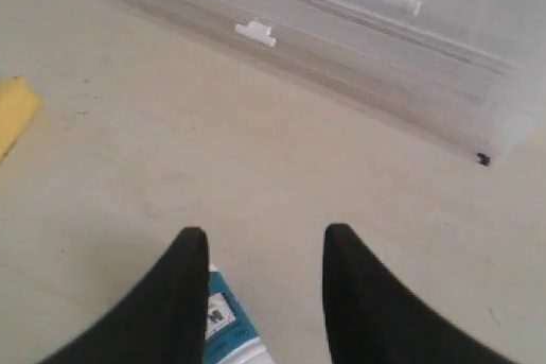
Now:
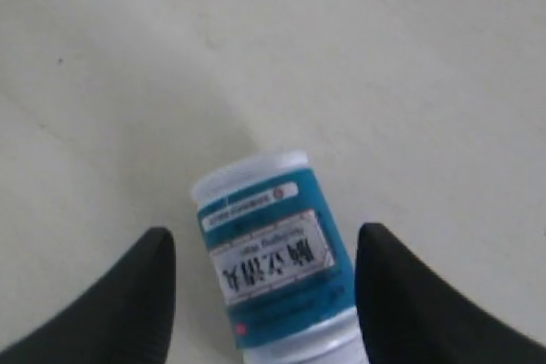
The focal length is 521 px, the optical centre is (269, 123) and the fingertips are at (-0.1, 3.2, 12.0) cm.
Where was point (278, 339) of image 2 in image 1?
out of view
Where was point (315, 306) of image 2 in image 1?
[228, 343]
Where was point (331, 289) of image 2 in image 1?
[236, 332]
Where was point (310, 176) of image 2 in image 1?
[216, 275]
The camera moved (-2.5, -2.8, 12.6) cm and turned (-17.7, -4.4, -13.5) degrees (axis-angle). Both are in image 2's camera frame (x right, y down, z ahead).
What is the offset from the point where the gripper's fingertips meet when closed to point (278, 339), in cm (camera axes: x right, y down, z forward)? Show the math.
Same point in image 1: out of view, so can't triangulate
Estimated depth: about 13.0 cm
Right of the camera = (x - centre x) * depth / focal length = (278 - 269) * 13.0 / 521 = 0.2 cm
Down from the camera = (y - centre y) * depth / focal length = (339 - 123) * 13.0 / 521 = 5.4 cm
From the fingertips = (right, down, depth) - fingertips = (0.2, 5.4, 13.0) - (-0.1, 3.2, 12.0) = (0.3, 2.2, 1.0) cm
Between the fingers? no
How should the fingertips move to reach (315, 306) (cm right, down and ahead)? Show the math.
Same point in image 1: (228, 343)
Lens distortion: small
Corrected for the turn = (228, 343) rotated by (17.7, 4.4, 13.5) degrees = (241, 161)
Shift in y = 161 - 306 = -145 px
Pixels from centre = 161 - 123 = 38 px
Depth = (focal length * move down - pixels from centre * move ahead) / shift = (521 * (-2.8) - 38 * 12.6) / (-145) = (-1458.8 - 478.8) / (-145) = -1937.6 / (-145) = 13.4 cm
Right of the camera = (x - centre x) * depth / focal length = (315 - 269) * 13.4 / 521 = 1.2 cm
Down from the camera = (y - centre y) * depth / focal length = (306 - 123) * 13.4 / 521 = 4.7 cm
From the fingertips = (right, down, depth) - fingertips = (1.2, 4.7, 13.4) - (-0.1, 3.2, 12.0) = (1.3, 1.5, 1.4) cm
Between the fingers? no
